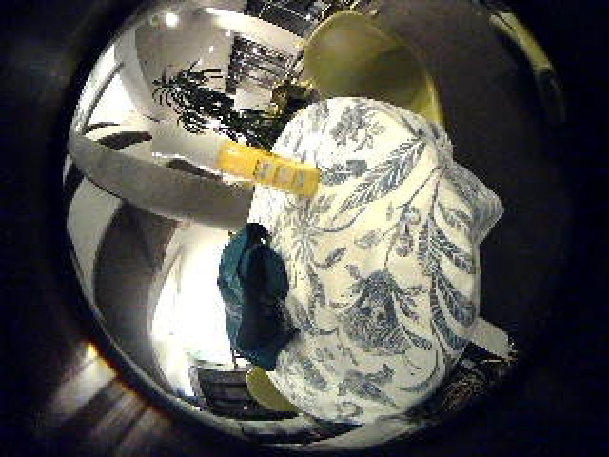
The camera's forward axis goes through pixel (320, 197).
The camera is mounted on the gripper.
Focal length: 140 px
Need to know if the spot at pixel (404, 227) is further from the camera than the spot at pixel (396, 103). Reply YES or NO.
Answer:
NO
Please tell me the depth of the spot at pixel (442, 143) as seen from the camera. Measure in metres. No need to be exact.
Answer:
0.3
How far back from the lens is the spot at pixel (236, 195) (metres)? No need to be exact.
Answer:
1.6
how far is it the spot at pixel (261, 67) to the spot at pixel (236, 195)
Measure in metres. No need to be exact.
Answer:
4.2
Measure how far the spot at pixel (233, 80) and the spot at pixel (233, 73) are from each other. Measure in metres. No need to be exact.
Answer:
0.3
What's the depth of the spot at pixel (261, 67) in this frame (metres)? No need to be exact.
Answer:
3.2
Please verify whether the lens is less than 6 m from the spot at pixel (233, 80). Reply YES or NO.
Answer:
YES
how far away is the spot at pixel (233, 73) from the camera in this shot
Measure in metres. No need to be exact.
Answer:
3.2
